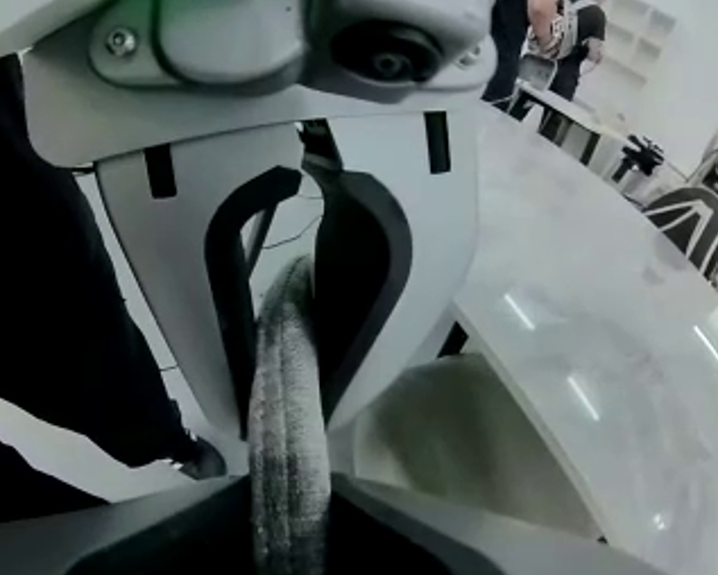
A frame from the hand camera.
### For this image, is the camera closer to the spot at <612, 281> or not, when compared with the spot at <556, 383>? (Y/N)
N.

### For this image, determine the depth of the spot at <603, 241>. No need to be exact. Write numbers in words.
Seventeen inches.

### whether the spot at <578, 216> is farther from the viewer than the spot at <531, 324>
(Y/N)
Y.

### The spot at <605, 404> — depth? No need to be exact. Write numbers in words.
Nine inches.

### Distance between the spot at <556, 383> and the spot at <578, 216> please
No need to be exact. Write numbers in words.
Fourteen inches.

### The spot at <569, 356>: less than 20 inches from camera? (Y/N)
Y.

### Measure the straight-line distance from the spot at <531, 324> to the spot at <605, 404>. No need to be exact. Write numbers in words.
Three inches.

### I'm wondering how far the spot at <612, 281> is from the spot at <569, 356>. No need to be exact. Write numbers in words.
Seven inches.

